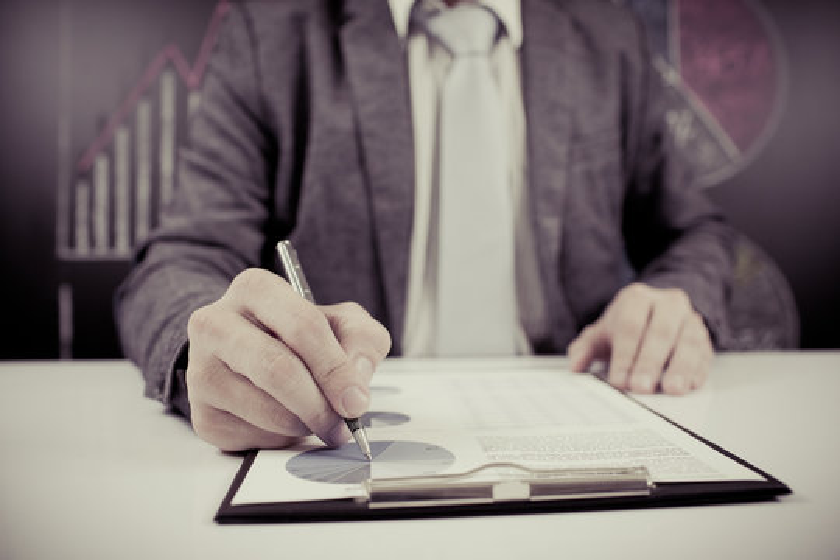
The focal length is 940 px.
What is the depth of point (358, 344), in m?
0.417
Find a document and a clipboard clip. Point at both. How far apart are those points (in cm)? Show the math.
Document: at (487, 434), depth ≈ 42.3 cm
Clipboard clip: at (507, 487), depth ≈ 34.6 cm
Offset across the image ≈ 0.7 cm
Depth offset = 42.3 - 34.6 = 7.7 cm
Total distance = √(offset across the image² + depth offset²) = √(0.7² + 7.7²) = 7.7 cm
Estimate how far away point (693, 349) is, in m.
0.566
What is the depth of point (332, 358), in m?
0.396
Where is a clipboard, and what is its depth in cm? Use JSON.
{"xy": [509, 490], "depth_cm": 34.6}
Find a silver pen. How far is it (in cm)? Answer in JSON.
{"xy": [308, 296], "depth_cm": 45.0}
